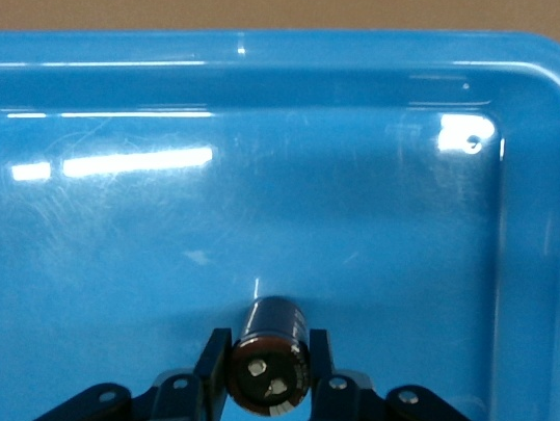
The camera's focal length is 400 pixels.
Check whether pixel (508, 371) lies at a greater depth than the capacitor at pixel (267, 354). Yes.
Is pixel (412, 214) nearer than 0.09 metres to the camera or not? No.
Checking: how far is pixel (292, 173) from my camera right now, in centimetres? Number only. 18.1
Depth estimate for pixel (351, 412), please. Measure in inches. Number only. 4.1
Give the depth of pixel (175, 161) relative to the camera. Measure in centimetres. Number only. 18.0
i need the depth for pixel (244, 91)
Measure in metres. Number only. 0.166
